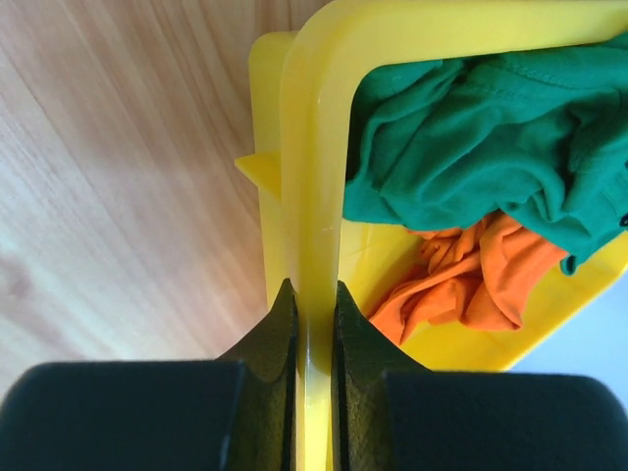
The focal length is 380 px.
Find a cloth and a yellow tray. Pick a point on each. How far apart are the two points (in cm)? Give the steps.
Cloth: at (476, 279), depth ≈ 24.0 cm
Yellow tray: at (308, 71), depth ≈ 8.1 cm
Offset across the image ≈ 11.8 cm
Depth offset = 24.0 - 8.1 = 15.9 cm
Distance = √(offset across the image² + depth offset²) = √(11.8² + 15.9²) = 19.8 cm
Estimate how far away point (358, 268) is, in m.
0.217
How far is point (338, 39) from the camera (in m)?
0.079
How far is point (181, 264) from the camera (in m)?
0.183
